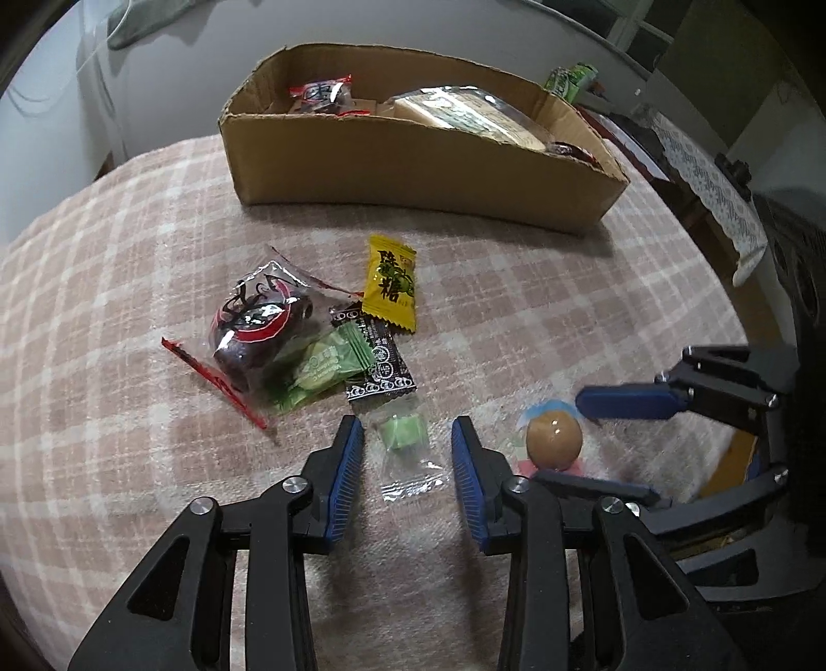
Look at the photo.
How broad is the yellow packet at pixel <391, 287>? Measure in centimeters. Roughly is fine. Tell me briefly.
Maybe 2 cm.

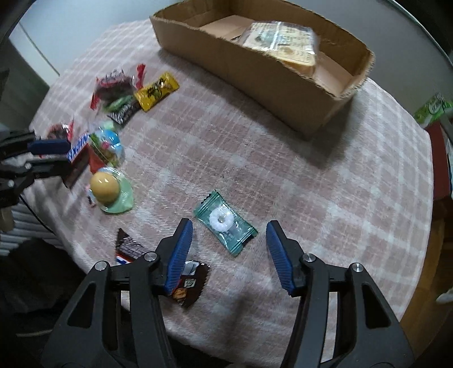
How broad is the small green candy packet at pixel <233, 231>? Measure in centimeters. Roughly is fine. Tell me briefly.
Maybe 2 cm.

